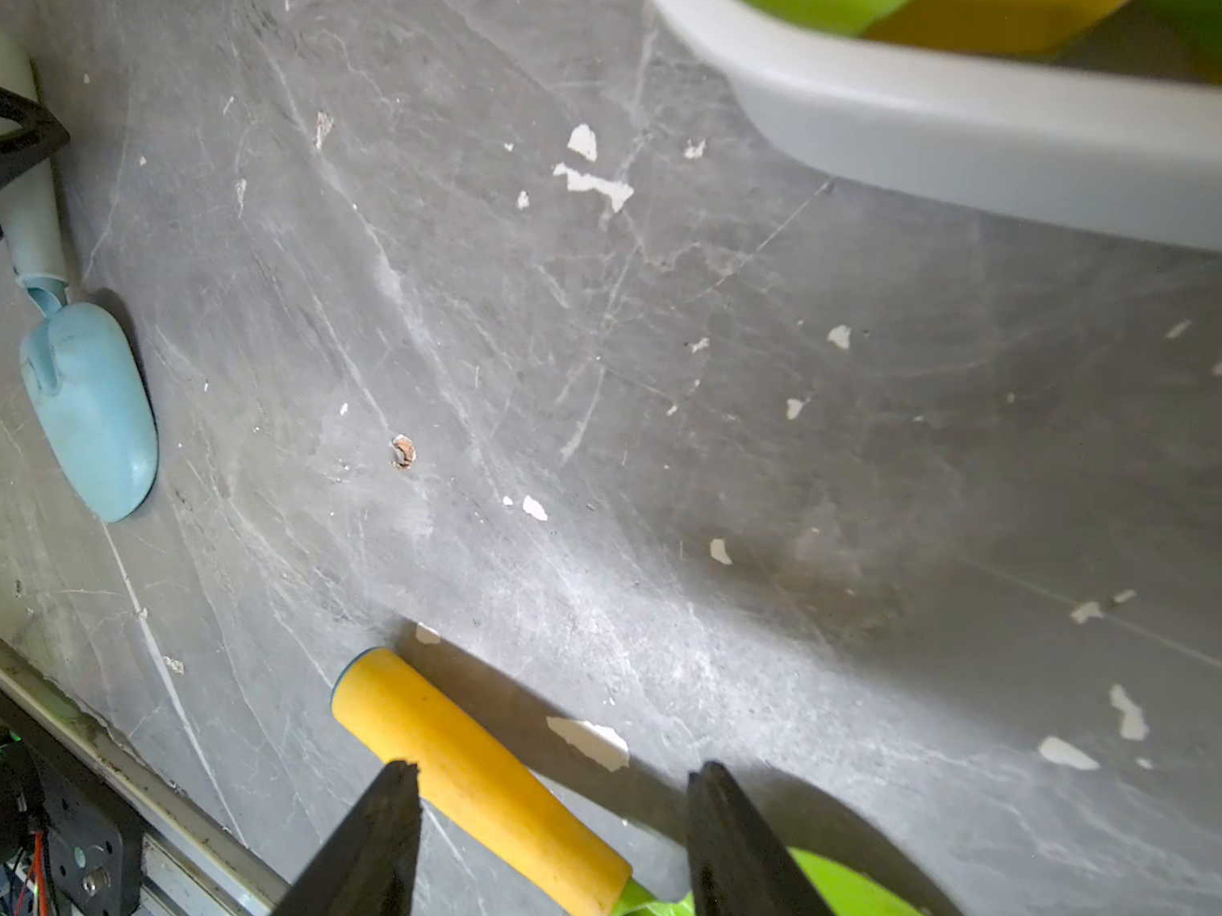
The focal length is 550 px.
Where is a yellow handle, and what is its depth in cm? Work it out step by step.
Location: (395, 711)
Edge pixels: (346, 668), (614, 903)
Apparent size = √((614 − 346)² + (903 − 668)²) = 356 px
Actual size ≈ 9.7 cm
Distance from the camera = focal length × actual size ÷ apparent size = 550 × 9.7 ÷ 356 = 15.0 cm
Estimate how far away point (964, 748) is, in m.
0.12
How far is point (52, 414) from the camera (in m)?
0.24
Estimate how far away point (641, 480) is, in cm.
15.0
